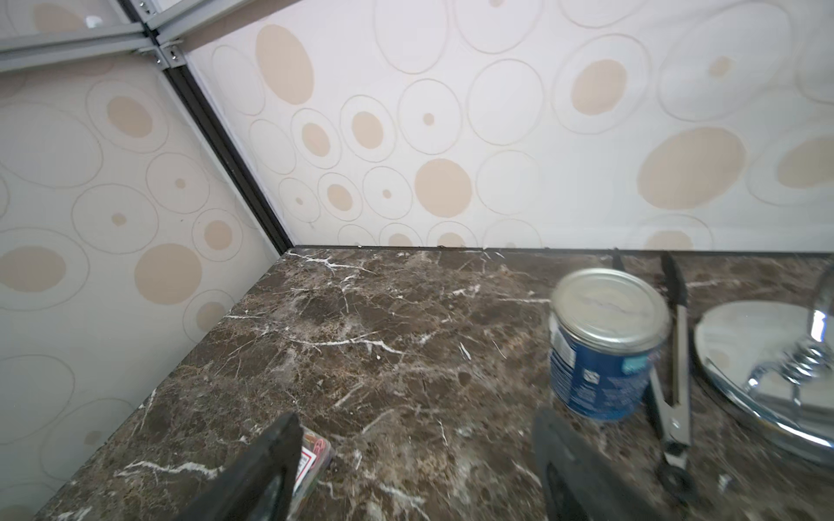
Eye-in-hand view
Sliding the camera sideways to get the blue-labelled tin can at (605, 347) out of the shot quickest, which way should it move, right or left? Left
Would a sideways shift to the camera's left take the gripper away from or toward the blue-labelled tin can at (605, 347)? Away from
